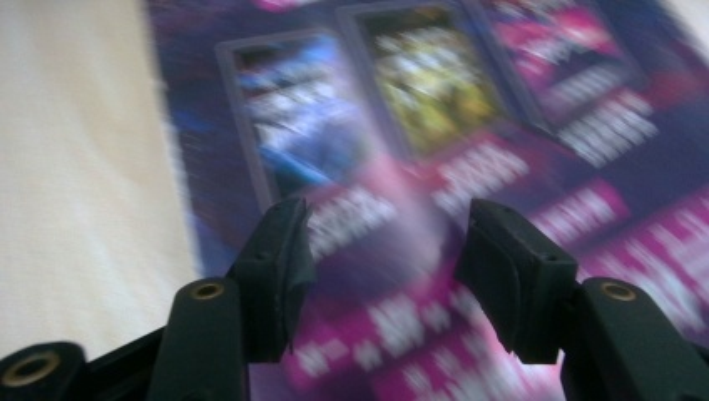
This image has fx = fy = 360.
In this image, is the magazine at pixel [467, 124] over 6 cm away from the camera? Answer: Yes
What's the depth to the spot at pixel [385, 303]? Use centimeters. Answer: Roughly 11.0 cm.
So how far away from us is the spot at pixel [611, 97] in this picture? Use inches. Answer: Estimated at 5.1 in.
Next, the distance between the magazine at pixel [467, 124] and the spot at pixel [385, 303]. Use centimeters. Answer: Approximately 6.7 cm.
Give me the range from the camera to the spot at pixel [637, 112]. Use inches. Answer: 5.0 in or so.
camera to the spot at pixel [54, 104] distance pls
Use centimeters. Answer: It's roughly 13.9 cm from the lens.
